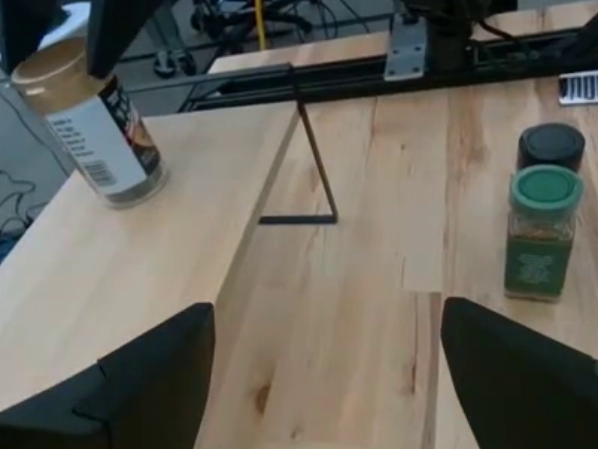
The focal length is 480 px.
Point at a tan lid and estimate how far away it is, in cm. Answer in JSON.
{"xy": [54, 82], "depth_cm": 29.5}
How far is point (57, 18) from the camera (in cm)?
34.6
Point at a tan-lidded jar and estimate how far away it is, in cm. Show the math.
Position in the image: (84, 106)
Opposite edges: (63, 147), (127, 96)
Size in pixels = √((127 - 63)² + (147 - 96)²) = 82 px
Actual size ≈ 5.5 cm
Depth = focal length · actual size / size in pixels = 480 · 5.5 / 82 = 32.2 cm
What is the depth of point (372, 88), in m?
0.65
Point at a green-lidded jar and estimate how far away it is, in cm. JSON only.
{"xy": [548, 184], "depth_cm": 32.5}
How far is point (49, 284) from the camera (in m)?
0.33
